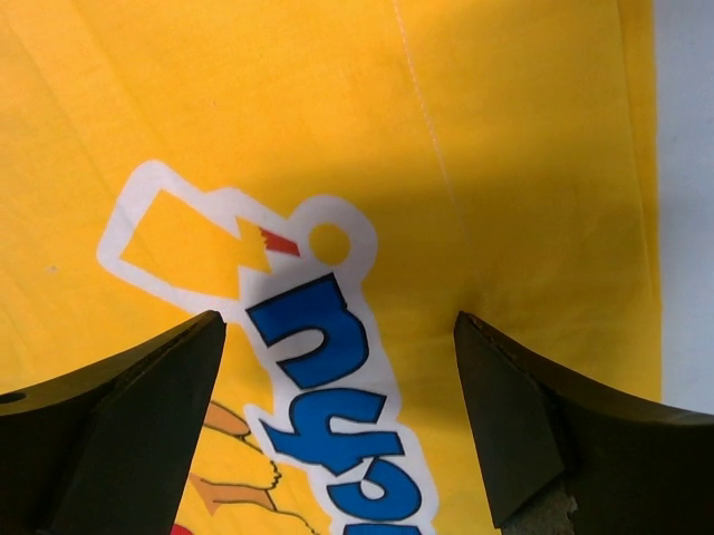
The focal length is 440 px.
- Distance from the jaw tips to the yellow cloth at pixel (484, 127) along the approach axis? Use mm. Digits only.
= 23
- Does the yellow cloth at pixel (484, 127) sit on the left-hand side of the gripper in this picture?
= No.
